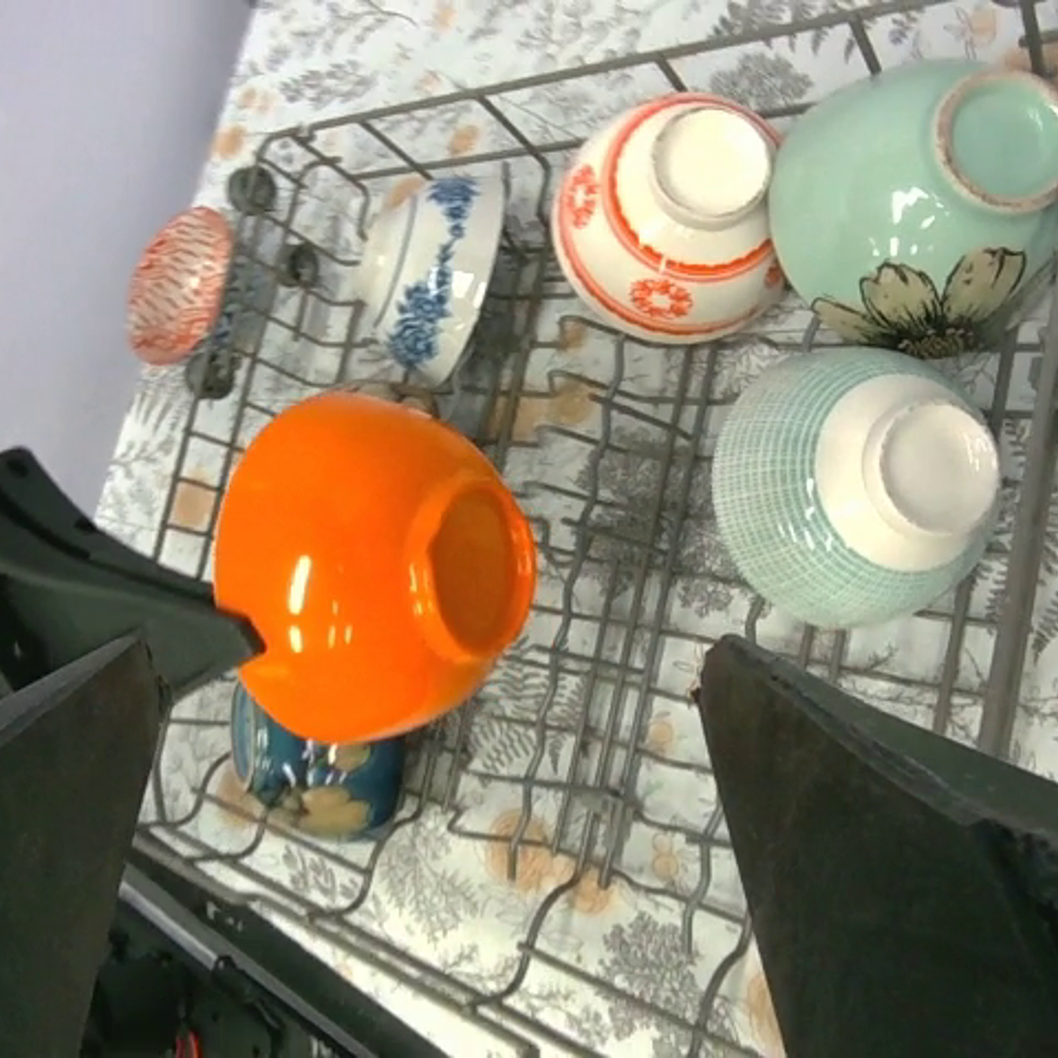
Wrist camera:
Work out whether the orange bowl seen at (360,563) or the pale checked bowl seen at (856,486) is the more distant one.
the pale checked bowl
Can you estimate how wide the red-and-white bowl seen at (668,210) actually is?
9.2 cm
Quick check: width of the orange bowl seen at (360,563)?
9.8 cm
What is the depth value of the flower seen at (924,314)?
35.8 cm
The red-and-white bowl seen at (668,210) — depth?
38.9 cm
